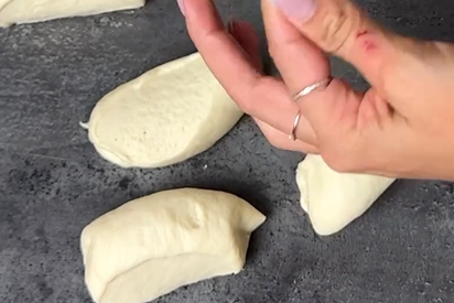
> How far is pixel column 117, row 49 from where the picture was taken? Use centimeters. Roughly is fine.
76
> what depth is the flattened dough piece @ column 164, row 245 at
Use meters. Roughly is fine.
0.69
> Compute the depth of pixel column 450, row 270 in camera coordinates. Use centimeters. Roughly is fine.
71
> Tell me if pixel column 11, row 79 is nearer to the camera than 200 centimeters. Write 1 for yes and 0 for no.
1
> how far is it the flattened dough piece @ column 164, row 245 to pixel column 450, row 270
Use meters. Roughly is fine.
0.16
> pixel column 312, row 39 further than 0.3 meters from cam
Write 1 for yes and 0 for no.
1
